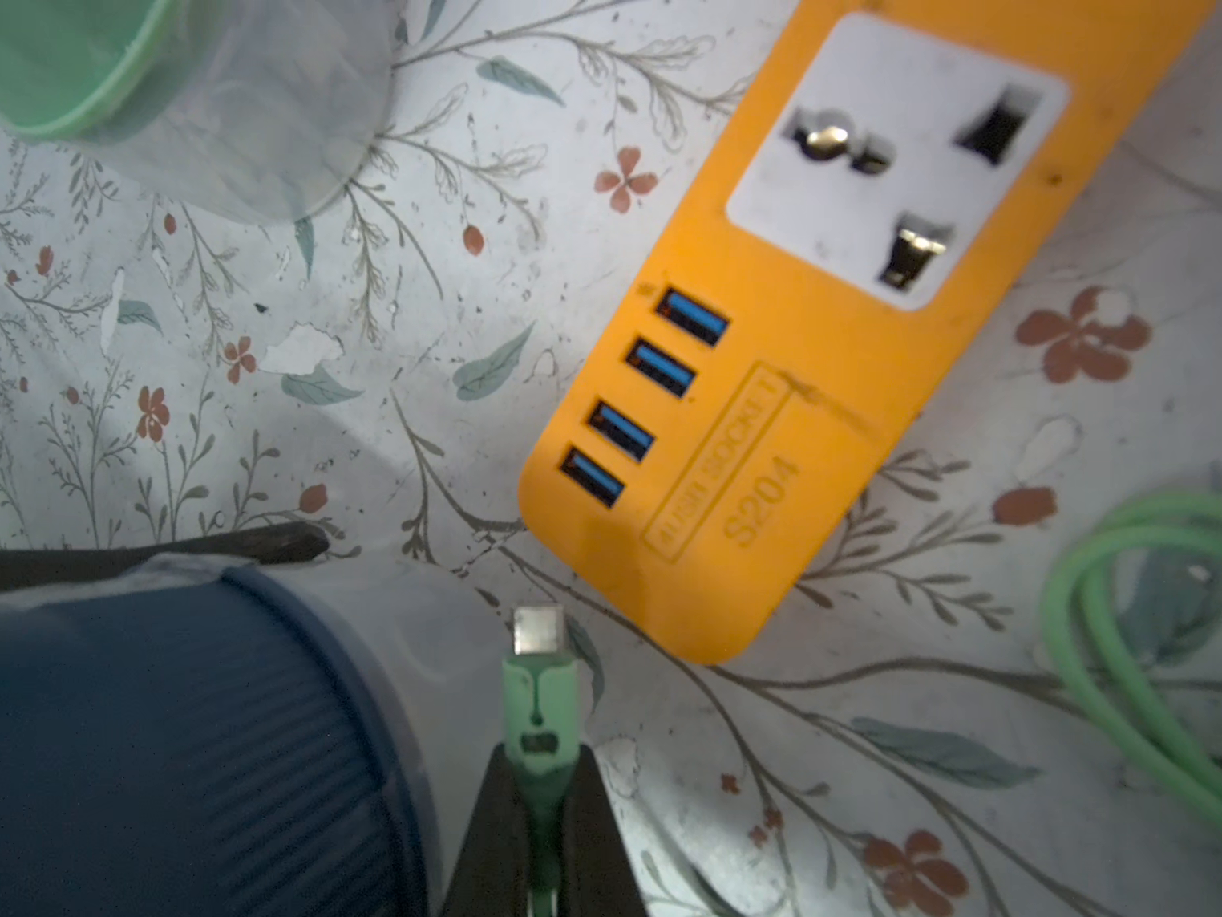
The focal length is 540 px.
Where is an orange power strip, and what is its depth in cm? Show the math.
Location: (863, 334)
Endpoints: (708, 155), (968, 345)
Apparent size = sqrt((968 - 708)^2 + (345 - 155)^2) = 322 px
True size ≈ 4.9 cm
Depth = focal length * true size / apparent size = 540 * 4.9 / 322 = 8.2 cm
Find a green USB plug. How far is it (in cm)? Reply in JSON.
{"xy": [539, 699], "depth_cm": 7.6}
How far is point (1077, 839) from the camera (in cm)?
9.3
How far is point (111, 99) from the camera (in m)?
0.109
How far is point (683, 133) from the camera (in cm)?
12.5
